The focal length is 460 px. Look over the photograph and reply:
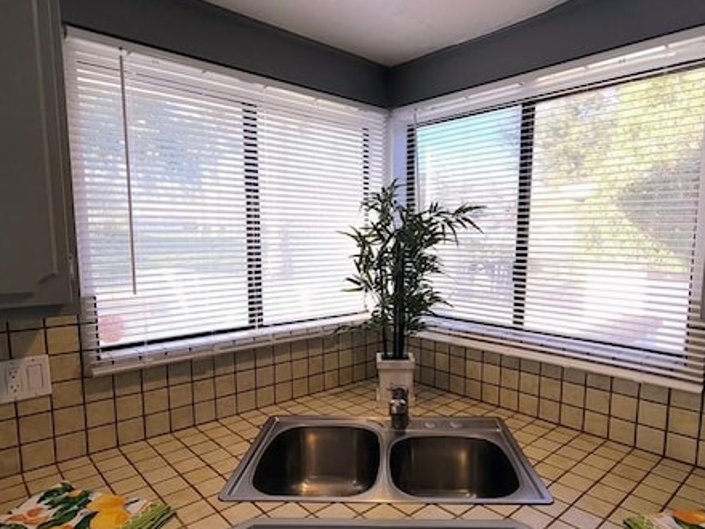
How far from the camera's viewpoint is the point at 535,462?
128 cm

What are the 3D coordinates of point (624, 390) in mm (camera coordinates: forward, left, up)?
(1382, -861, -400)

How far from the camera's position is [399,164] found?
81.9 inches

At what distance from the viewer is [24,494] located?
3.86 feet

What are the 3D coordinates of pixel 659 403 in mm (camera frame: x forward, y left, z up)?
(1307, -927, -420)

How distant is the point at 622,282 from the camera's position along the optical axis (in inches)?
54.8

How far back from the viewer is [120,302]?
4.72 ft

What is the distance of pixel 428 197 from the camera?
199 cm

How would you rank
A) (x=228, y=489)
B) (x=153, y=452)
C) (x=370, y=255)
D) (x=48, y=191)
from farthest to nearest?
1. (x=370, y=255)
2. (x=153, y=452)
3. (x=228, y=489)
4. (x=48, y=191)

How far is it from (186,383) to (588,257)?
4.62ft

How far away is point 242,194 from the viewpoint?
1.70m

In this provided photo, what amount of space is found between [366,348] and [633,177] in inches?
48.4

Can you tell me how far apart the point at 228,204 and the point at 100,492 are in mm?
949

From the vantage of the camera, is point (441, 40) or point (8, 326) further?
point (441, 40)

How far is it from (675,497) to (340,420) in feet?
3.32

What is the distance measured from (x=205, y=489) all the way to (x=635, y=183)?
150 cm

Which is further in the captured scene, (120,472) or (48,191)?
(120,472)

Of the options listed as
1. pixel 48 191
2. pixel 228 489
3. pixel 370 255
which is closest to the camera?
pixel 48 191

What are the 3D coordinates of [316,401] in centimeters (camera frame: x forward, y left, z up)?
(181, 14, -55)

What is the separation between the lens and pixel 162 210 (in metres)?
1.51

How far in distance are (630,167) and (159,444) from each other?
1691 millimetres

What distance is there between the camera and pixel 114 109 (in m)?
1.42

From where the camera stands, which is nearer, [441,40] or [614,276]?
[614,276]
